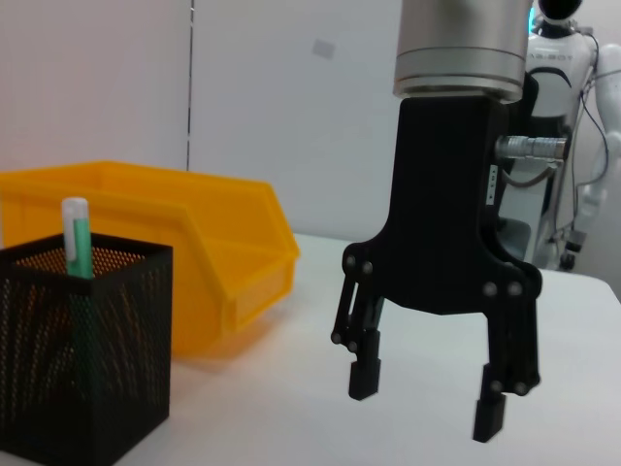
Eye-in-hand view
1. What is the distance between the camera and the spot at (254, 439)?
352 millimeters
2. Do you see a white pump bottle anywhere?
no
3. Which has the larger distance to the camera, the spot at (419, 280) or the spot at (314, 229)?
the spot at (314, 229)
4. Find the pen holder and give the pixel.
(82, 355)
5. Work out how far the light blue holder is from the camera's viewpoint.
I can't find the light blue holder in this picture.
